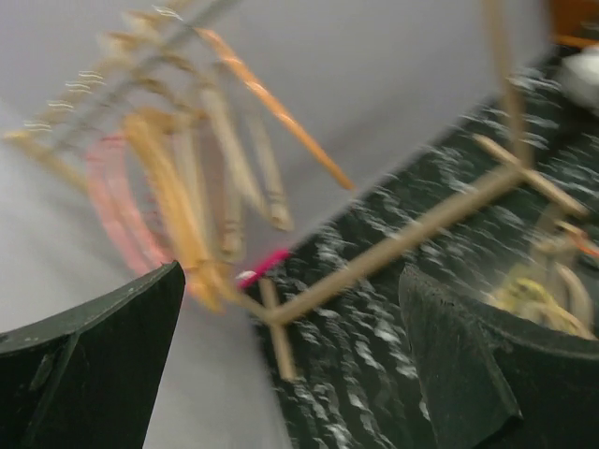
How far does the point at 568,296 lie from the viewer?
0.548 meters

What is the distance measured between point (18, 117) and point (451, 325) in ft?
2.545

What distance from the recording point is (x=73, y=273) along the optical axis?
1.698 feet

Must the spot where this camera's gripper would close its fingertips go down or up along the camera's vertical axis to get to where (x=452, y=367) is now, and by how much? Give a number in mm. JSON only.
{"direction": "down", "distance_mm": 19}

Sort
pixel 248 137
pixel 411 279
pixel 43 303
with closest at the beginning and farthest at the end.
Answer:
pixel 411 279 → pixel 43 303 → pixel 248 137

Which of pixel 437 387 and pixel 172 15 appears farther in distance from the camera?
pixel 172 15

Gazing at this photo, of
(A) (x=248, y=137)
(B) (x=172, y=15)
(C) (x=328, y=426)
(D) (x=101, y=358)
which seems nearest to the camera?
(D) (x=101, y=358)

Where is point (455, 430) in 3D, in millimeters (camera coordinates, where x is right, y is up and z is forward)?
(43, -54, 96)

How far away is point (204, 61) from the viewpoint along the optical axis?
67.7 centimetres

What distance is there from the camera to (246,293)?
3.100 ft

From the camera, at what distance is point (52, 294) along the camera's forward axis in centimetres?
46.9

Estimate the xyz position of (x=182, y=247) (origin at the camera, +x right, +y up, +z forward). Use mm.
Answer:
(-125, -23, 416)

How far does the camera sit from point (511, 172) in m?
0.685

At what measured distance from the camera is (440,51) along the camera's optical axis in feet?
2.599

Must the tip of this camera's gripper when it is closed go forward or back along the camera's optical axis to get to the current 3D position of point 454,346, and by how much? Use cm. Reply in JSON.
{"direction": "back", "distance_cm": 5.3}

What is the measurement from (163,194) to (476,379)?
0.412 metres

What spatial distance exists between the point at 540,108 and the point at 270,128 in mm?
575

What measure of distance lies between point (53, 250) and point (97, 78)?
0.887 feet

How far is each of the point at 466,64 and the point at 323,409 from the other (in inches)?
31.25

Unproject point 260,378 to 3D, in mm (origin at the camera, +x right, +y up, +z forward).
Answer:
(-67, -315, 760)

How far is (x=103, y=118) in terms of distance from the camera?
572mm

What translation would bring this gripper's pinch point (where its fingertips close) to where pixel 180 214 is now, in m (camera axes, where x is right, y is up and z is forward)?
(-0.128, 0.033, 0.274)

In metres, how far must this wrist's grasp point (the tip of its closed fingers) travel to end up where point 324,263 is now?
0.716

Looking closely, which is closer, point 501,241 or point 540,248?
point 540,248

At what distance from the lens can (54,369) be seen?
72 millimetres

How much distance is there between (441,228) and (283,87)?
429 millimetres
